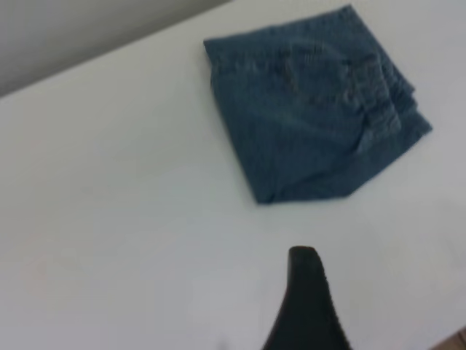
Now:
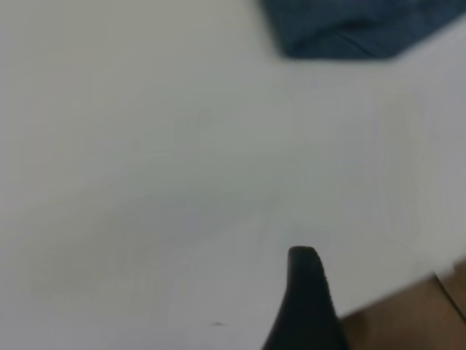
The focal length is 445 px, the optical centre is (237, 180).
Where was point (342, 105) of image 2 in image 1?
[308, 243]
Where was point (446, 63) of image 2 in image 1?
[391, 193]
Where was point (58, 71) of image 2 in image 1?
[72, 243]
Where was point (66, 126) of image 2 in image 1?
[85, 294]
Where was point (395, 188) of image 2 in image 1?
[357, 316]
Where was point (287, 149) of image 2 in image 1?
[266, 291]
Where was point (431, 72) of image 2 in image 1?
[379, 204]
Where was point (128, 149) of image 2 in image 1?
[137, 307]
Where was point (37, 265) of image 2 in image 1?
out of view
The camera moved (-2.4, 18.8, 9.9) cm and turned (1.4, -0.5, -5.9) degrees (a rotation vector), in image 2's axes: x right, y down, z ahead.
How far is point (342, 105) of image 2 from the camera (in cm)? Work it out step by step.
Match in image 1: (308, 243)
Lens distortion: small
With the camera's turn undone = (308, 243) rotated by (-1.4, 0.5, 5.9) degrees = (305, 261)
Shift in y = 261 − 105 = 156 px
Pixels from centre = 261 − 180 = 81 px
Depth = (focal length × move down − pixels from centre × move ahead) ÷ shift = (445 × 18.8 − 81 × 9.9) ÷ 156 = (8366 − 801.9) ÷ 156 = 7564.1 ÷ 156 = 48.5 cm
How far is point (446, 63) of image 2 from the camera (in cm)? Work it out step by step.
Match in image 1: (391, 193)
Lens distortion: small
With the camera's turn undone = (391, 193) rotated by (-1.4, 0.5, 5.9) degrees = (393, 220)
Shift in y = 220 − 63 = 157 px
Pixels from centre = 220 − 180 = 40 px
Depth = (focal length × move down − pixels from centre × move ahead) ÷ shift = (445 × 18.8 − 40 × 9.9) ÷ 157 = (8366 − 396) ÷ 157 = 7970 ÷ 157 = 50.8 cm
